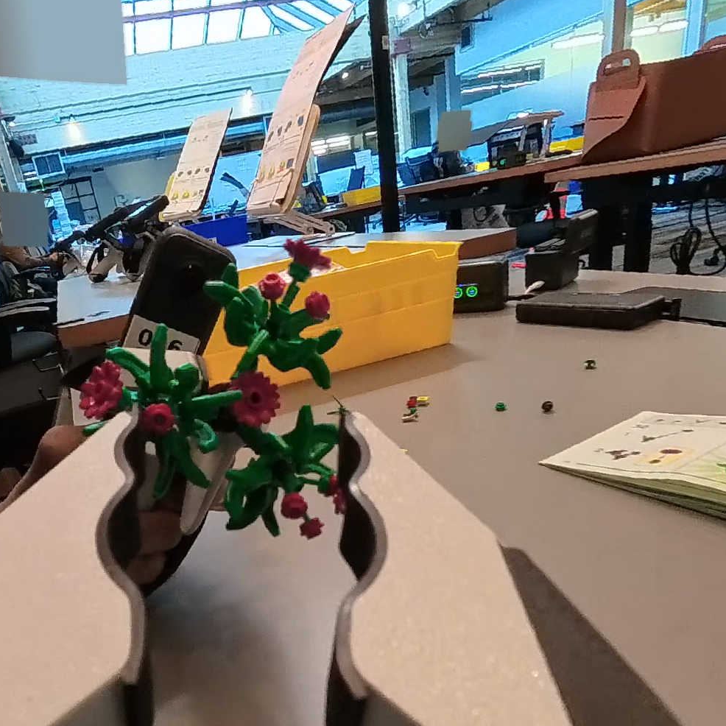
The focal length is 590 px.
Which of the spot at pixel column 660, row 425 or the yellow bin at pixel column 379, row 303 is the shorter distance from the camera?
The spot at pixel column 660, row 425 is the nearer one.
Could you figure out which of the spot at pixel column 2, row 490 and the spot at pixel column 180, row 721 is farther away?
The spot at pixel column 2, row 490 is further.
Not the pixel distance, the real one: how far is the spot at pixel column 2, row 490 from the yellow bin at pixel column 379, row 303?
The distance is about 54.0 inches.
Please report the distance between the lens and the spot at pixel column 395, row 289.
Around 24.9 inches.
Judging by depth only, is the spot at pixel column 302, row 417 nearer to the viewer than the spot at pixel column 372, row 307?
yep
